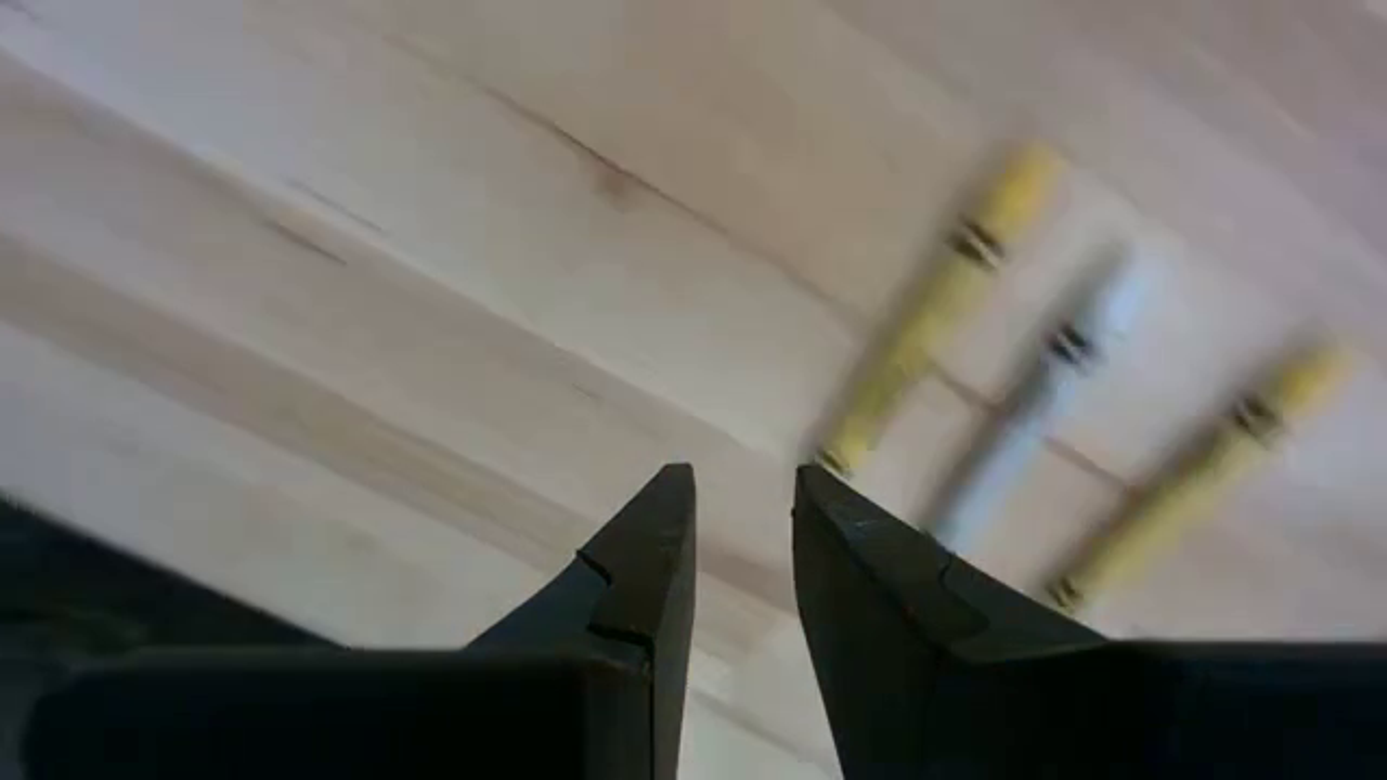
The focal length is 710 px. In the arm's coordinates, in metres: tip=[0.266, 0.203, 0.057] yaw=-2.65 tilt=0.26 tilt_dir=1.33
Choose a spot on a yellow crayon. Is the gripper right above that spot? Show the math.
Yellow crayon: at (1229, 453)
Where the gripper would land: (783, 333)
Error right in the picture ≈ 0.103 m
Error up in the picture ≈ -0.023 m
Picture right, in the arm's axes = (cos(yaw), sin(yaw)) = (cos(-2.65), sin(-2.65)) = (-0.882, -0.472)
Picture up, in the arm's axes = (-sin(yaw), cos(yaw)) = (0.472, -0.882)
Move = error right × picture right + error up × picture up = 0.103 × (-0.882, -0.472) + (-0.023) × (0.472, -0.882) = (-0.102, -0.028) m
New position = tip + move = (0.266, 0.203) + (-0.102, -0.028) = (0.164, 0.175) m
Distance to move = √((-0.102)² + (-0.028)²) = 0.106 m
Lined up (within 0.02 m)? 0.106 ≥ 0.02, so no
